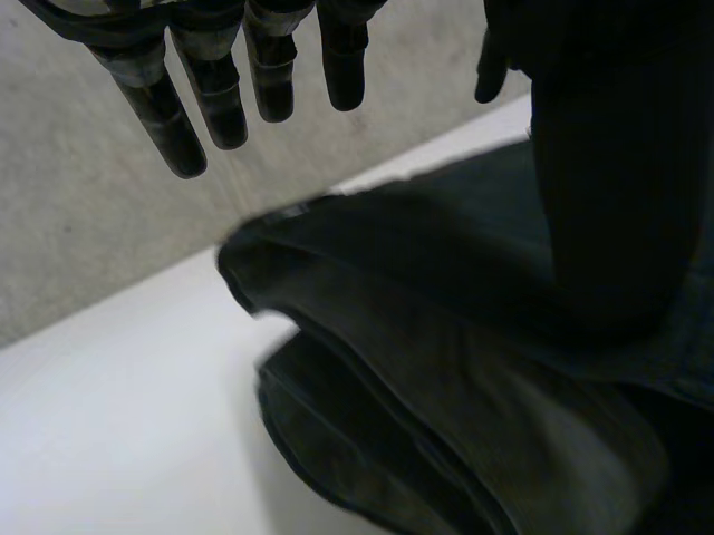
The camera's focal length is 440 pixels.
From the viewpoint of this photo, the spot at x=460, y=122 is 74.5cm away.
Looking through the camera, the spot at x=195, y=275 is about 55.5cm away.
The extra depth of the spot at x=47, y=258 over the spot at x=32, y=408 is 13.3cm.
